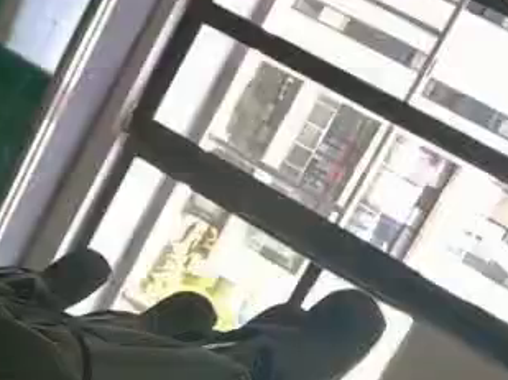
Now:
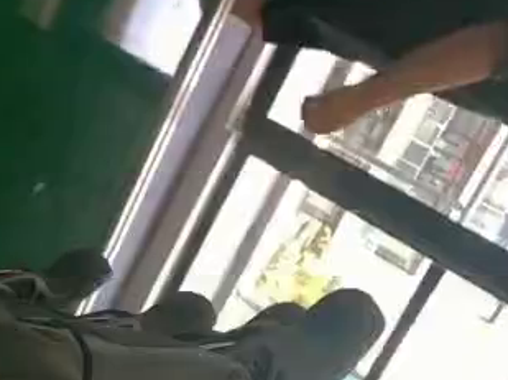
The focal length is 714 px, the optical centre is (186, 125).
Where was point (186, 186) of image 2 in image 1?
[73, 188]
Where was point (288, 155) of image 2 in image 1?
[174, 157]
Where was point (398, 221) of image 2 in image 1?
[280, 222]
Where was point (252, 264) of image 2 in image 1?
[138, 265]
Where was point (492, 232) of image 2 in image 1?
[368, 232]
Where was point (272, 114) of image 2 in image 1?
[158, 116]
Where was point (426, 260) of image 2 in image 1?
[305, 260]
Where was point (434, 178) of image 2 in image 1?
[316, 180]
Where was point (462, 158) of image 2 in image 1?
[342, 162]
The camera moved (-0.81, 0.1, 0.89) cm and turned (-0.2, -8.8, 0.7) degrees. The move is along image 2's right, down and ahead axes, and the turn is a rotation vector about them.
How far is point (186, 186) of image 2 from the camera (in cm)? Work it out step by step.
Match in image 1: (73, 188)
Lens distortion: small
Without the rotation = (73, 188) rotated by (0.2, 8.8, -0.7) degrees = (184, 185)
Shift in x = 184 − 186 = -2 px, too small to triangulate
Depth ≈ 309.6 cm
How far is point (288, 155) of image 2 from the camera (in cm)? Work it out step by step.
Match in image 1: (174, 157)
Lens distortion: small
Without the rotation = (174, 157) rotated by (0.2, 8.8, -0.7) degrees = (285, 154)
Shift in x = 285 − 288 = -3 px, too small to triangulate
Depth ≈ 309.4 cm
